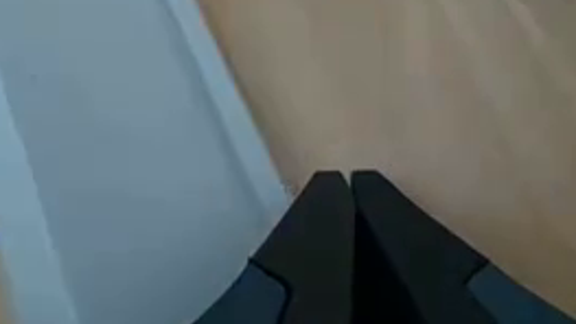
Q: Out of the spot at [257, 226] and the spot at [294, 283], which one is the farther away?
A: the spot at [257, 226]
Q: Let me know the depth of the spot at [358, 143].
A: 10.9 centimeters
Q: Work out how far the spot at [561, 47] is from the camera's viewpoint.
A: 9.9 centimeters
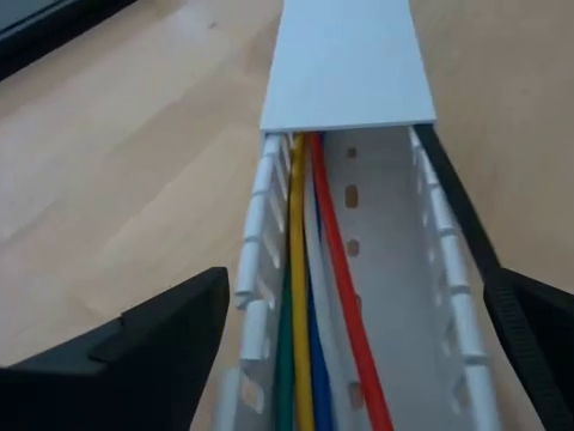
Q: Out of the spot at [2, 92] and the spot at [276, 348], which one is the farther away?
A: the spot at [2, 92]
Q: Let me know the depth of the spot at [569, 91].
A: 16.6 centimeters
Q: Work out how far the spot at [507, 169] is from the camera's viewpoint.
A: 14.5 centimeters
